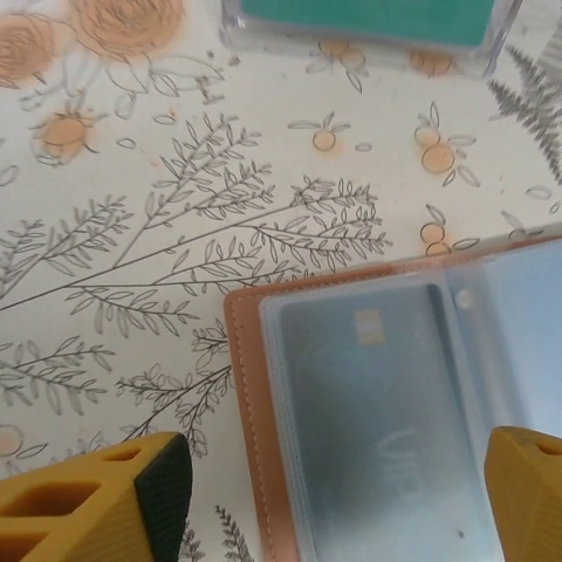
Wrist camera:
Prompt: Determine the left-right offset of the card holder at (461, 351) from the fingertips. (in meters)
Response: Right 0.042 meters.

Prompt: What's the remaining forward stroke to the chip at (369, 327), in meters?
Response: 0.059 meters.

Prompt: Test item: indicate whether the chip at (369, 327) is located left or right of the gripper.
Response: Right.

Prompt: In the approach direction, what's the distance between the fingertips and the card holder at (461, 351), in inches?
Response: 2.3 inches.

